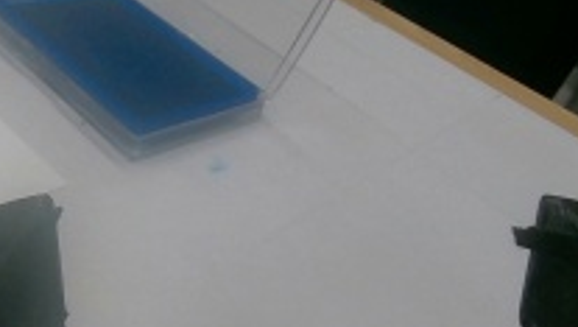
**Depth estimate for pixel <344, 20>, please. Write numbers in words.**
four hundred ninety-two millimetres

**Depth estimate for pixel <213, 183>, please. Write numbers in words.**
two hundred seventy-five millimetres

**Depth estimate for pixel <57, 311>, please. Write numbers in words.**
ninety millimetres

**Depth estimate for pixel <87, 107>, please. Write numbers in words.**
two hundred seventy-eight millimetres

